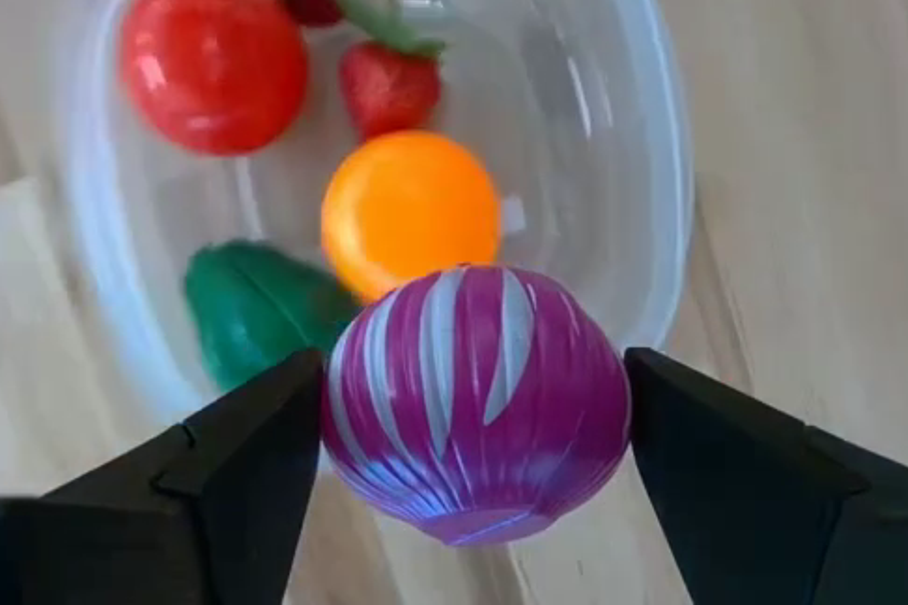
- If the red tomato at (x=210, y=62) were picked up and set down at the orange ball at (x=410, y=213), which way would it have moved across the image: left or right?
- right
- Depth relative to the camera, the purple-and-white striped ball at (x=475, y=402) vs the strawberry at (x=387, y=86): closer or farther?
- closer
- Should the orange ball at (x=410, y=213) go down or up in the frame in order to reach the red tomato at (x=210, y=62)?
- up
- Is the width of the purple-and-white striped ball at (x=475, y=402) too great for fingers that open to 0.81 in?
- yes
- Which is it in the photo: is the red tomato at (x=210, y=62) to the left or to the right of the purple-and-white striped ball at (x=475, y=402)?
- left
